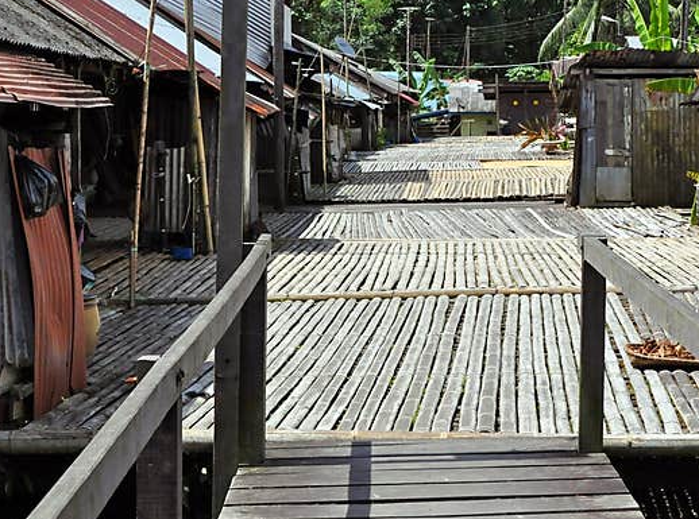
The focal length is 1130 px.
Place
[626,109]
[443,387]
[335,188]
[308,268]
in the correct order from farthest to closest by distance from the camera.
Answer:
1. [335,188]
2. [626,109]
3. [308,268]
4. [443,387]

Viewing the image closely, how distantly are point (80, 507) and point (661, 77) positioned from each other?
57.7 ft

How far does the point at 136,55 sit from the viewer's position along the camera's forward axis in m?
10.5

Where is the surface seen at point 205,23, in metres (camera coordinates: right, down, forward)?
(-2.22, -3.66, 17.48)

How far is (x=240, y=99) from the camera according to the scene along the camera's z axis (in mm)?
5002

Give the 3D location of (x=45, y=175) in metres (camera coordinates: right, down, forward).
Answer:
(-1.81, -0.50, 6.86)

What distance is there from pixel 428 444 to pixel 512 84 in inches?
1729

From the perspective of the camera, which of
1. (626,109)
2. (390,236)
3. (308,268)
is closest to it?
(308,268)

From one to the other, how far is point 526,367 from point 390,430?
1792 millimetres

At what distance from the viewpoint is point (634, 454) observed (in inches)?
222

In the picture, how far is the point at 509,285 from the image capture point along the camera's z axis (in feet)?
35.2

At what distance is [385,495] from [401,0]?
189 feet

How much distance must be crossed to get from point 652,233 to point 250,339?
11239 mm

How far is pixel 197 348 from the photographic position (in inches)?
135

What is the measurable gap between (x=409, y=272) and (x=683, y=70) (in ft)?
26.9

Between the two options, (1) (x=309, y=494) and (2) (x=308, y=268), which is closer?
(1) (x=309, y=494)

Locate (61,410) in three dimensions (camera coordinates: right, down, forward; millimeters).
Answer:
(-1667, 873, 6729)

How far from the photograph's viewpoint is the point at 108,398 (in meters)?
6.90

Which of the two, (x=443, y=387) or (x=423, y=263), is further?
(x=423, y=263)

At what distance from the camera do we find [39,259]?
6810mm

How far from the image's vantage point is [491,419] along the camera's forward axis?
619 cm

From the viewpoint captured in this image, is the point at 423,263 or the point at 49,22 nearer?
the point at 49,22

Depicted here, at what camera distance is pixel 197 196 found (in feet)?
44.5
